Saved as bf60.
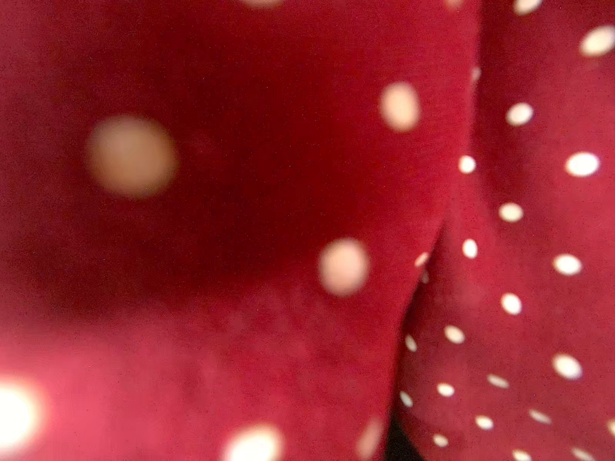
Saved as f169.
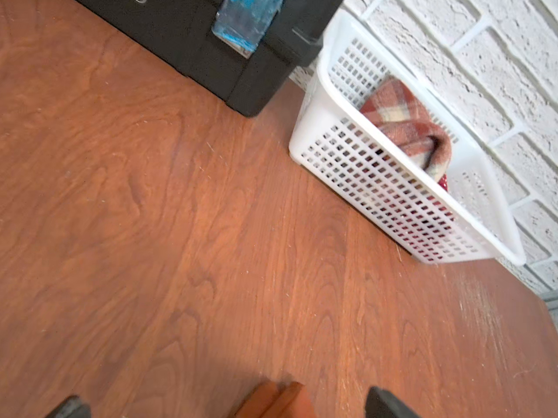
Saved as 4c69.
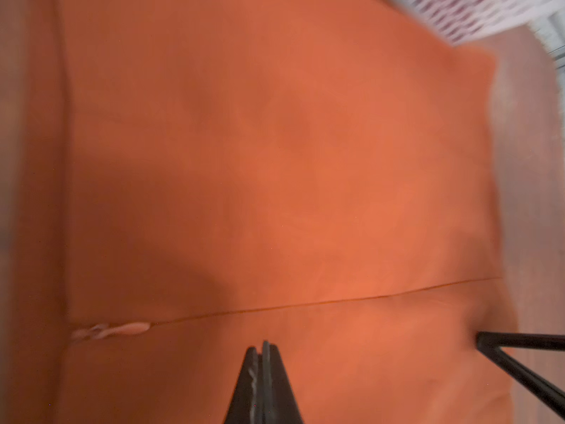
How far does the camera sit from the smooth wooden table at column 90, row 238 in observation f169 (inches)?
7.7 inches
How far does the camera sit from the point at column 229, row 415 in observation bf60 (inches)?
2.0 inches
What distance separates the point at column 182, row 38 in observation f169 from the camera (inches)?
12.7 inches
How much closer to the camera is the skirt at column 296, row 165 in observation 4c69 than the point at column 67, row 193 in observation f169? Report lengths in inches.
2.5 inches
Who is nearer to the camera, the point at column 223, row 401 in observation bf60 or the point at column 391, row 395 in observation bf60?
the point at column 223, row 401 in observation bf60
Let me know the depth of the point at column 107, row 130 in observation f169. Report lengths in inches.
9.8 inches
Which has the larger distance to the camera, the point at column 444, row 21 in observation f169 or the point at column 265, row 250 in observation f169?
the point at column 444, row 21 in observation f169
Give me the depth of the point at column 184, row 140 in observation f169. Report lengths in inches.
11.8 inches
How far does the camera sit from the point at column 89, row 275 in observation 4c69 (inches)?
3.5 inches
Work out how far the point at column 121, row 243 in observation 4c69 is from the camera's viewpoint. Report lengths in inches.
3.7 inches
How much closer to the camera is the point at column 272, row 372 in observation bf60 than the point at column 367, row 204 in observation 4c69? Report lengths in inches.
4.3 inches
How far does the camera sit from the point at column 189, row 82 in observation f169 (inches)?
13.8 inches
